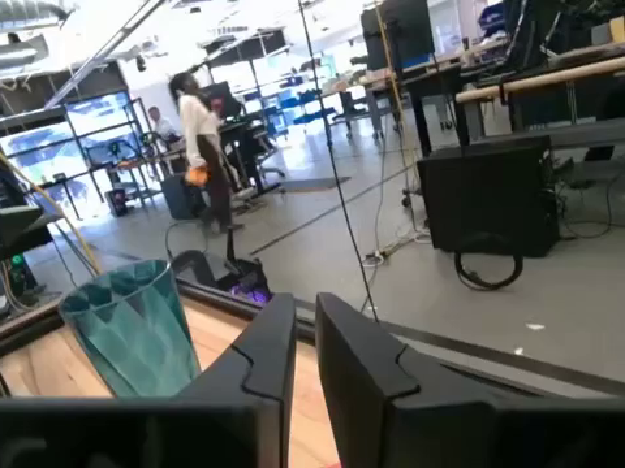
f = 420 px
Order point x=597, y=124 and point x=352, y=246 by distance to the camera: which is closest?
Point x=597, y=124
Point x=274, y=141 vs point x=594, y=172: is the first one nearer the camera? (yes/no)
No
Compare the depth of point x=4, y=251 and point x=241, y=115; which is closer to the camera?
Point x=4, y=251
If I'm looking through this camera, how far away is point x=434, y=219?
About 2.56 m
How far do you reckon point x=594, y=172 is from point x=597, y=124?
About 0.62 m
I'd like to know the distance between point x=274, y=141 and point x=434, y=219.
About 2.99 m
